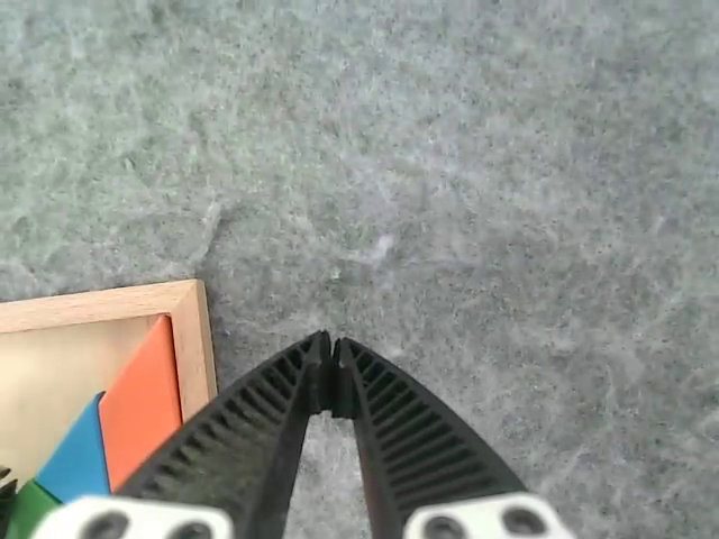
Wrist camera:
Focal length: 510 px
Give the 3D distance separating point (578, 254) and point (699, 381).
About 6.0 centimeters apart.
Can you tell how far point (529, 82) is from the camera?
Roughly 18.6 centimeters from the viewpoint.
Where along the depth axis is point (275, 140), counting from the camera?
The depth is 18.3 centimeters.
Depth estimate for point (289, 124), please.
It's about 18.3 centimeters away.
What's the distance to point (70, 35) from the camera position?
Estimated at 18.5 centimeters.
